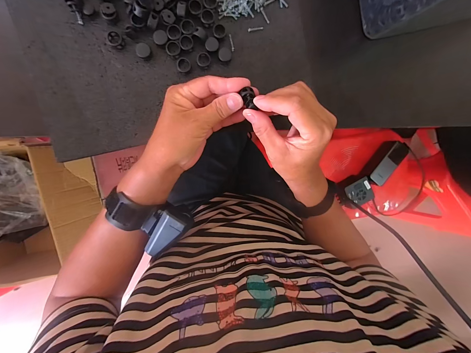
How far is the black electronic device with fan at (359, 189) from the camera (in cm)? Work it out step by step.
Opposite edges: (347, 197), (371, 185)
Real span: about 7.7 cm
Apparent span = sqrt((371 - 347)^2 + (197 - 185)^2) = 27 px
Focal length: about 210 px
Depth = focal length * real span / apparent span = 210 * 7.7 / 27 = 59.9 cm
